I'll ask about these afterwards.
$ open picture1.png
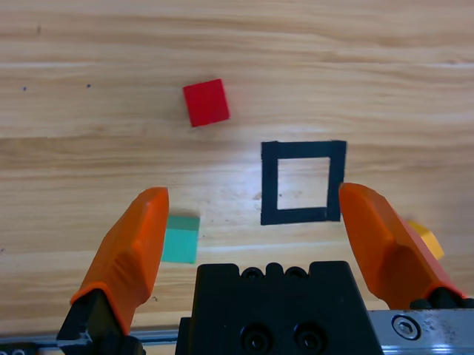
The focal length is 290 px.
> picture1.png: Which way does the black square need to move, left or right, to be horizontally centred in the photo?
left
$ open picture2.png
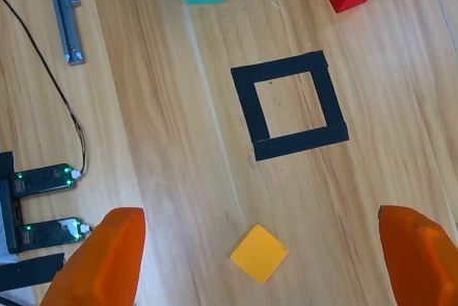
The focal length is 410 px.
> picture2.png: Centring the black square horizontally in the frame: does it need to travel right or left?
left
